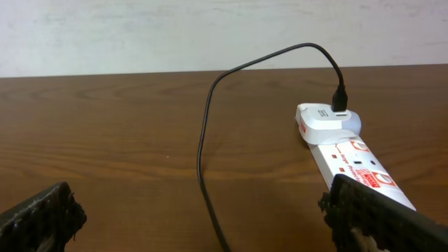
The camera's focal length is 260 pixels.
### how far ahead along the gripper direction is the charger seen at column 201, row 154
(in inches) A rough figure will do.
9 in

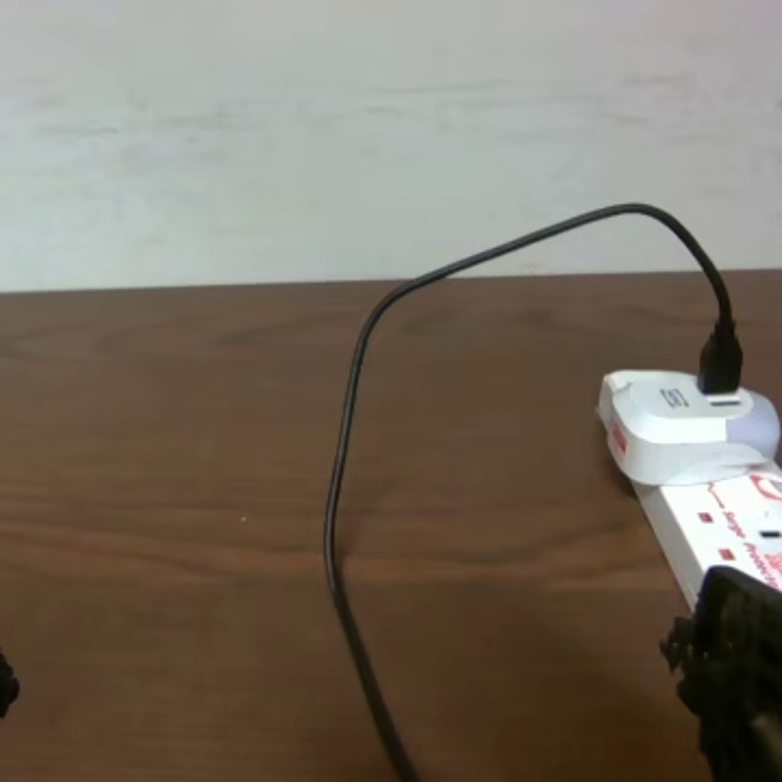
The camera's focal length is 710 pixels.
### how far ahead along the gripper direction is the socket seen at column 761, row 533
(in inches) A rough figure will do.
6 in

